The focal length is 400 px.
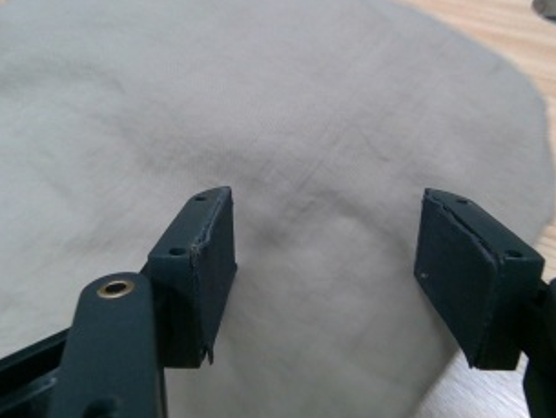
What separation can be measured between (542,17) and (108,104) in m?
0.265

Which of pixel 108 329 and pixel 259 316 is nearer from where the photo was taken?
pixel 108 329

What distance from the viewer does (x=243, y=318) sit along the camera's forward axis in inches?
4.31

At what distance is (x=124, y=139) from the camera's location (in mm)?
167

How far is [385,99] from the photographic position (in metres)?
0.171

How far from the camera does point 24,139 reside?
170 millimetres

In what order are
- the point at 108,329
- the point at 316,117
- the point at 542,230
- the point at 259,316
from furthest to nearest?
the point at 316,117, the point at 542,230, the point at 259,316, the point at 108,329

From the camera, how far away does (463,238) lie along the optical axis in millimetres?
80

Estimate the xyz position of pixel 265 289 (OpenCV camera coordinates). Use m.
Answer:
(-0.004, 0.023, 0.116)

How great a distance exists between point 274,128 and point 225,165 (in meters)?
0.026

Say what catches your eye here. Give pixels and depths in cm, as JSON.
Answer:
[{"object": "cloth", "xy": [228, 104], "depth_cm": 17.0}]

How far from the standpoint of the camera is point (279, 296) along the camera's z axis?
0.375 ft

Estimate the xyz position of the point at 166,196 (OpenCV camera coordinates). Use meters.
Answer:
(-0.041, -0.005, 0.147)

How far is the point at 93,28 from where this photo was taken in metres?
0.197

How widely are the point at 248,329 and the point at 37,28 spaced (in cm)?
18.8

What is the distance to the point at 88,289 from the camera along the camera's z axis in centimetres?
6.9

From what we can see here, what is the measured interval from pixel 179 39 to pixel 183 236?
0.146 metres

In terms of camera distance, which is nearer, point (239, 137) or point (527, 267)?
point (527, 267)
